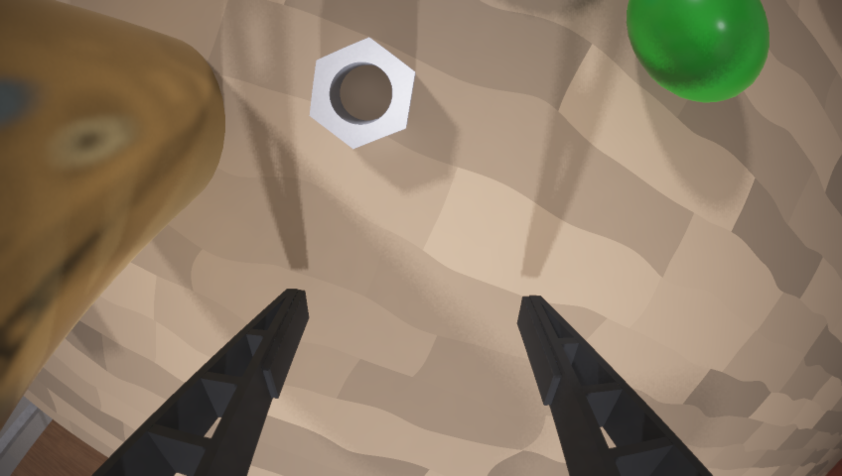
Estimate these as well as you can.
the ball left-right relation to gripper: Right.
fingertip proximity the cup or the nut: The nut.
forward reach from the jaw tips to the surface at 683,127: 1 cm.
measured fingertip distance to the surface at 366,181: 4 cm.
